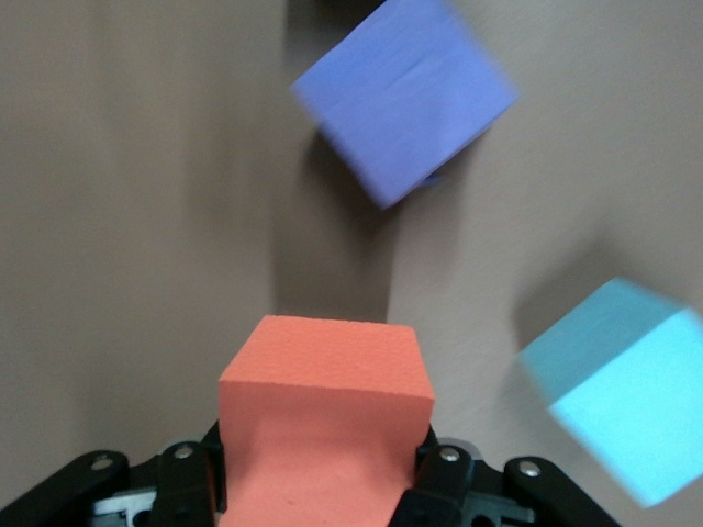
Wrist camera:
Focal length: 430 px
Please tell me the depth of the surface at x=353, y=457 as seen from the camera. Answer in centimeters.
11.7 centimeters
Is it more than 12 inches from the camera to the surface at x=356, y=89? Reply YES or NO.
NO
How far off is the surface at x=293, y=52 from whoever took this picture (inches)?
8.6 inches
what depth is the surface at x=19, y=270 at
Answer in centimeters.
25.8 centimeters
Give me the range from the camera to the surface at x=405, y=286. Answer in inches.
9.0 inches
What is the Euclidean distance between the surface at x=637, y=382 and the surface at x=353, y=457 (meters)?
0.121 meters
